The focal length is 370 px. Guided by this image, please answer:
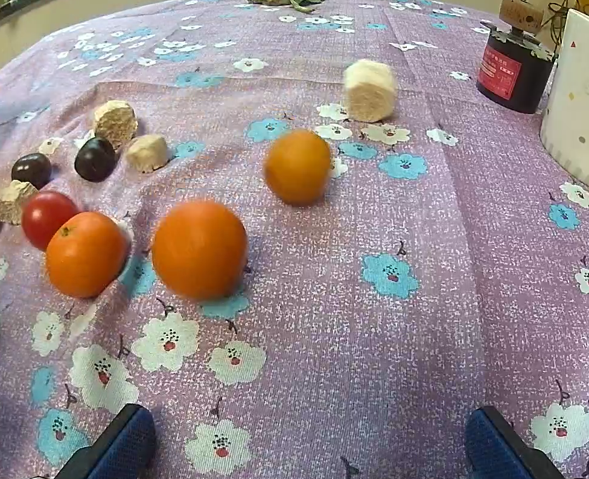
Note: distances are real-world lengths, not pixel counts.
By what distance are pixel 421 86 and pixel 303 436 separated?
256 mm

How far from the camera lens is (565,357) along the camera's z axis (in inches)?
4.38

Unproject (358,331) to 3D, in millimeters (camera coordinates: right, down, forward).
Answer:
(22, 31, 124)

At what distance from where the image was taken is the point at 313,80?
25.8 centimetres

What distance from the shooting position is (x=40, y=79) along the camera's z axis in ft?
1.163

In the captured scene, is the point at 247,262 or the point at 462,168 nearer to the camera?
the point at 247,262

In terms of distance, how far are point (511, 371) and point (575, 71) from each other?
184 millimetres

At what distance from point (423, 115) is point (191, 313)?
7.52 inches

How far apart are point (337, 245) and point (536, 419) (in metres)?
0.103

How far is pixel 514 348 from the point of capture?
0.116 m

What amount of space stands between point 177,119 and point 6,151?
0.162 meters

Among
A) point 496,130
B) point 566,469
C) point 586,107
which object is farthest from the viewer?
point 496,130

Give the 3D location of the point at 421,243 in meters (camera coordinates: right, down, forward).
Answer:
(0.054, 0.001, 0.151)

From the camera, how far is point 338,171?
184mm

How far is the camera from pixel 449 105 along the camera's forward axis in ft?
0.786

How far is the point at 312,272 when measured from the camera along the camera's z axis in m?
0.142

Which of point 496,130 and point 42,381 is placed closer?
point 42,381

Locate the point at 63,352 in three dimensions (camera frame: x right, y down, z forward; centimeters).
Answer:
(-8.9, 3.9, 11.7)

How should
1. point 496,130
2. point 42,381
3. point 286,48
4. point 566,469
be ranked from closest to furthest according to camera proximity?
point 566,469
point 42,381
point 496,130
point 286,48

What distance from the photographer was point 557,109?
0.188 metres

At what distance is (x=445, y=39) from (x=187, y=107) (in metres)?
0.307

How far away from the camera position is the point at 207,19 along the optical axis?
41.8 centimetres

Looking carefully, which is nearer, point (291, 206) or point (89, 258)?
point (89, 258)
